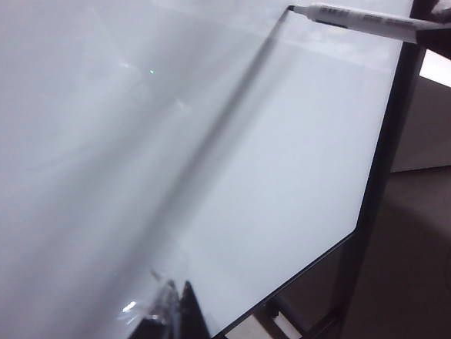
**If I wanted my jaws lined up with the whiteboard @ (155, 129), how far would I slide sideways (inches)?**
Looks like 1.5 in to the left.

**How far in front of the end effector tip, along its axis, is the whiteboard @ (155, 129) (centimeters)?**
Roughly 19.0 cm.

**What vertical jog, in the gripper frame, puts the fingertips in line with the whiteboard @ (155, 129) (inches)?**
Shift 1.5 in down.

